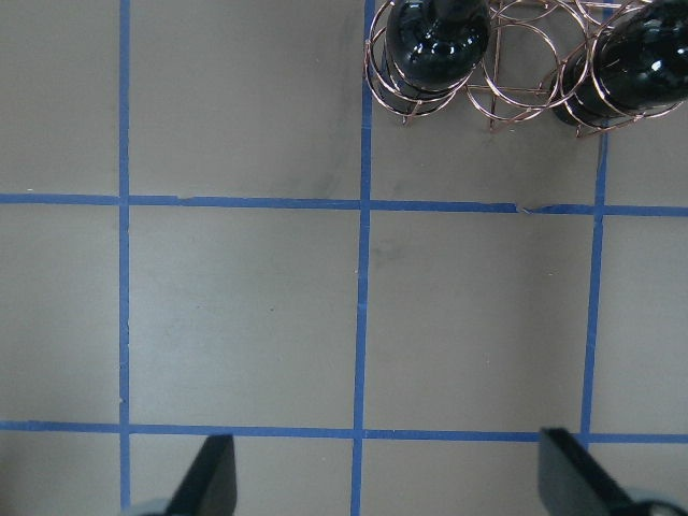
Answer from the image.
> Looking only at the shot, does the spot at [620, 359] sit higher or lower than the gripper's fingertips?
Higher
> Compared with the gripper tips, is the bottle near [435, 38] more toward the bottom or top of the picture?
Top
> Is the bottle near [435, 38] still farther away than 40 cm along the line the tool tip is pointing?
No
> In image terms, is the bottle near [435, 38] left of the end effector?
No
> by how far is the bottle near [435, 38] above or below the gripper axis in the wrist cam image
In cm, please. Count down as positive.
-18.3
